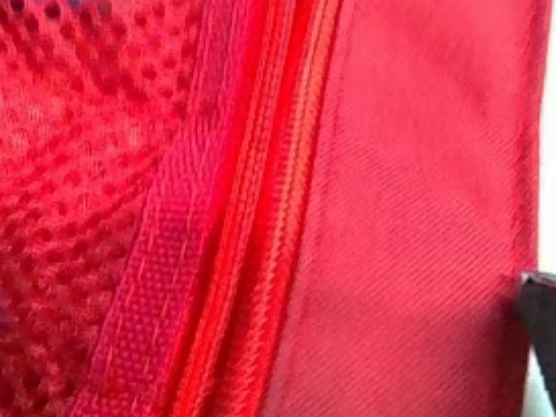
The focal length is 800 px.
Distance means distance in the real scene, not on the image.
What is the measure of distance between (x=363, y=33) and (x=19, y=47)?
1.99 inches

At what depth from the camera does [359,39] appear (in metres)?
0.111

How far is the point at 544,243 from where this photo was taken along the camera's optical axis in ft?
0.367

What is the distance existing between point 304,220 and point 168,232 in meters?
0.017

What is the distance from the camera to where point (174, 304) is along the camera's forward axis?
96 millimetres

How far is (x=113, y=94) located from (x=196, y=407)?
0.048m

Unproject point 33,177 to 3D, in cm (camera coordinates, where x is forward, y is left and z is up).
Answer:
(10.9, 3.4, 0.4)

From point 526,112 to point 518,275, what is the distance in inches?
0.97

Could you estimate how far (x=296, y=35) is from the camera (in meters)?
0.109

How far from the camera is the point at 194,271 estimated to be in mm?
98

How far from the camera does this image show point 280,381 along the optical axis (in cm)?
9.4

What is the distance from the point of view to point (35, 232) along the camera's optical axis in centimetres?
10.5

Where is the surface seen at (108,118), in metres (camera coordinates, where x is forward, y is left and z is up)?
(0.112, 0.024, 0.013)

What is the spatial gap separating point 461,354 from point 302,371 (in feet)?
0.070

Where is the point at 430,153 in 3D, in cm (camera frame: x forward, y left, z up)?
(11.0, -2.0, 0.7)

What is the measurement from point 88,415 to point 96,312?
0.013 meters

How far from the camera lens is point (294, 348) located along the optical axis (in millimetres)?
96

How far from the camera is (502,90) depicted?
117 millimetres
